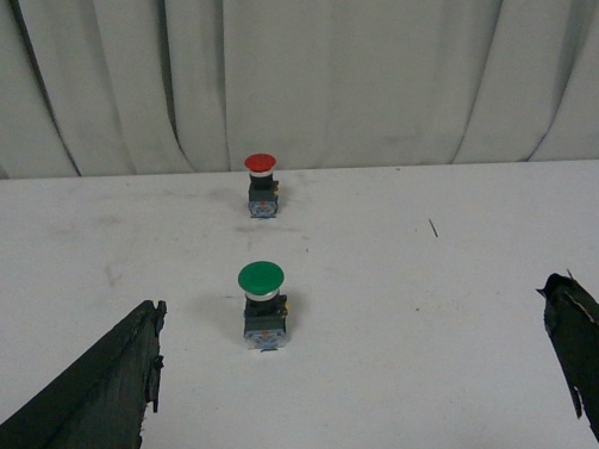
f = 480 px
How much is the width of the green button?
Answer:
3.7 cm
